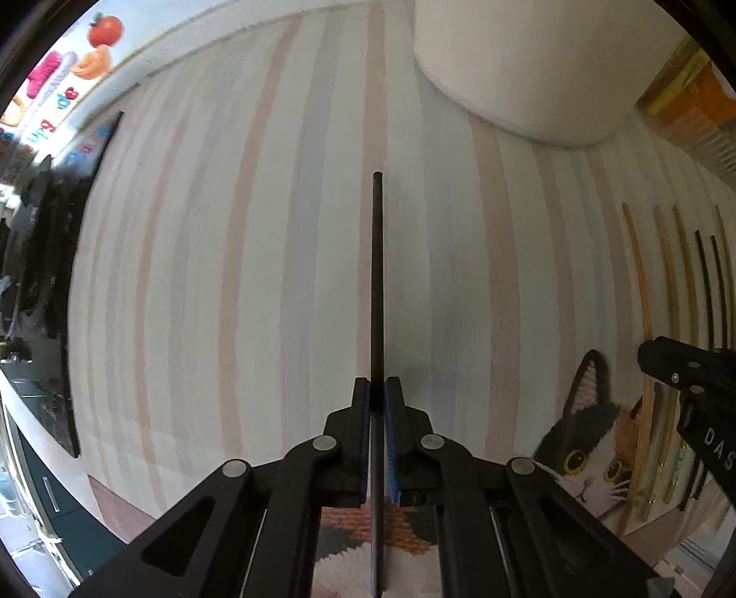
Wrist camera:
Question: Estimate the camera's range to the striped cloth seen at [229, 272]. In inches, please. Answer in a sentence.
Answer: From where the picture was taken, the striped cloth seen at [229, 272] is about 5.6 inches away.

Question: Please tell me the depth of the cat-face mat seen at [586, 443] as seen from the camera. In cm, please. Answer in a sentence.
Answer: The distance from the camera to the cat-face mat seen at [586, 443] is 10.6 centimetres.

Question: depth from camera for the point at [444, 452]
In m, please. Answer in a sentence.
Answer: The point at [444, 452] lies at roughly 0.066 metres from the camera.

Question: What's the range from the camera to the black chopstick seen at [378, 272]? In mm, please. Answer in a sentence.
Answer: The camera is separated from the black chopstick seen at [378, 272] by 127 millimetres.

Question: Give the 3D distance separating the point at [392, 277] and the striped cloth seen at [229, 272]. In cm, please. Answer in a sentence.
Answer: The distance of the point at [392, 277] from the striped cloth seen at [229, 272] is about 8.6 centimetres.

